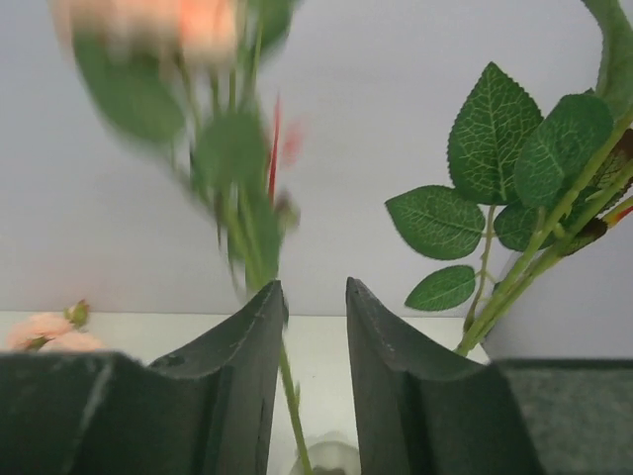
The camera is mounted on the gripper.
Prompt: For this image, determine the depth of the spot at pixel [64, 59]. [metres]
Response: 0.382 metres.

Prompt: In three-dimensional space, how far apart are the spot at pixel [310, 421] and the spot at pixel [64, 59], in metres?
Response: 0.489 metres.

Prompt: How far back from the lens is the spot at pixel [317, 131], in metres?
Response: 0.465 metres.

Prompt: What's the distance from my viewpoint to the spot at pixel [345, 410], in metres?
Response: 0.511 metres.

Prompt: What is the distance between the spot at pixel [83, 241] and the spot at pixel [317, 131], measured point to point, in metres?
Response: 0.338 metres.

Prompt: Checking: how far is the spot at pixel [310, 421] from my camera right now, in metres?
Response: 0.489 metres.

